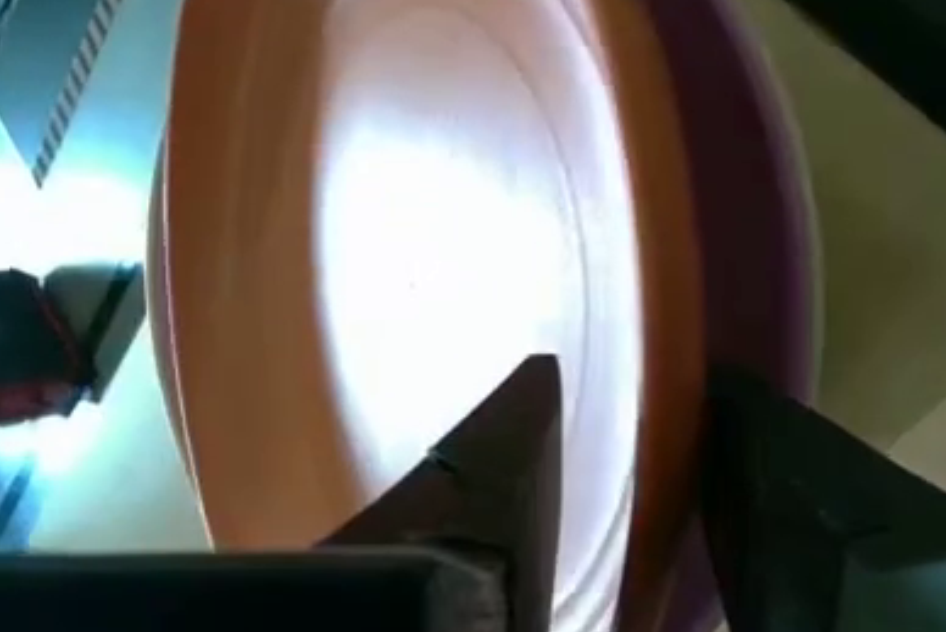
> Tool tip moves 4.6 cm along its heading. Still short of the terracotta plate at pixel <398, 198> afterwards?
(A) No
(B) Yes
(B)
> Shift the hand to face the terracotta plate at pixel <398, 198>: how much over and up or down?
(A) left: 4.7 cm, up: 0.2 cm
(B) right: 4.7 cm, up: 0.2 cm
(A)
